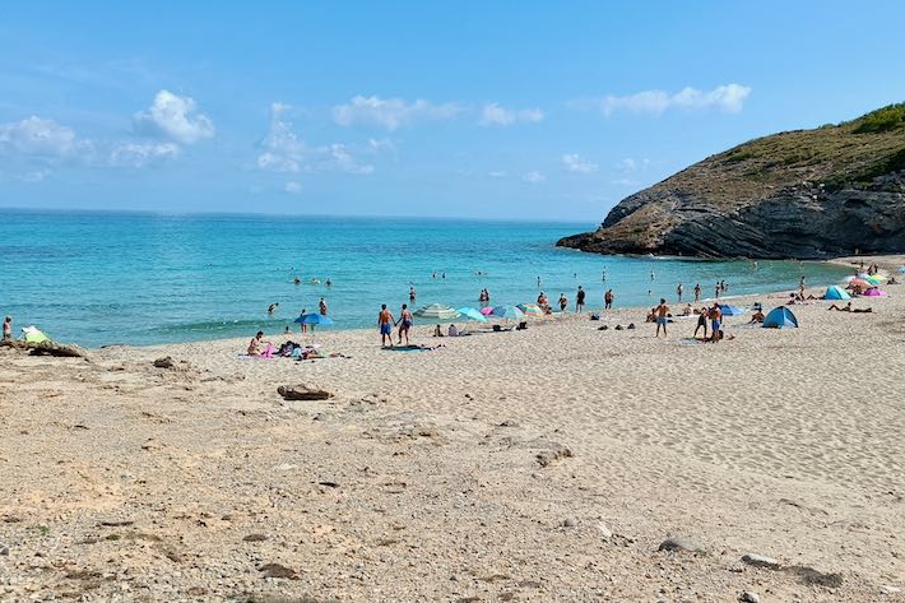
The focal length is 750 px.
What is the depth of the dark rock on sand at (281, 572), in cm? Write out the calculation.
Opposite edges: (258, 569), (298, 573)
Physical span: about 35.4 cm
Span in pixels = sqrt((298 - 258)^2 + (573 - 569)^2) = 40 px
Depth = focal length * physical span / span in pixels = 750 * 35.4 / 40 = 663.8 cm
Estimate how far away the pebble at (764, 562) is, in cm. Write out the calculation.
Opposite edges: (741, 557), (782, 566)
Physical span: about 41.5 cm
Span in pixels = sqrt((782 - 741)^2 + (566 - 557)^2) = 42 px
Depth = focal length * physical span / span in pixels = 750 * 41.5 / 42 = 741.1 cm
